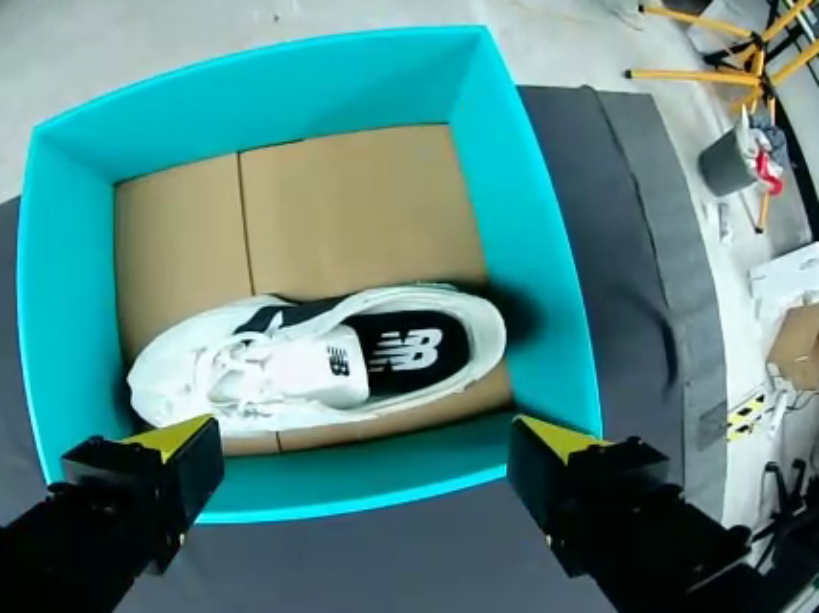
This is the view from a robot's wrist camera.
Would it be wrong to say the shoe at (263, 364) is in the left half of the picture?
A) yes B) no
B)
Relative to the shoe, is the camera's pointing error a rightward one?
A) yes B) no
A)
A scanner reads this picture one horizontal line at a time, beginning with the bottom line. Which of the teal shoebox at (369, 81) or the shoe does it reach first?
A) the teal shoebox B) the shoe
B)
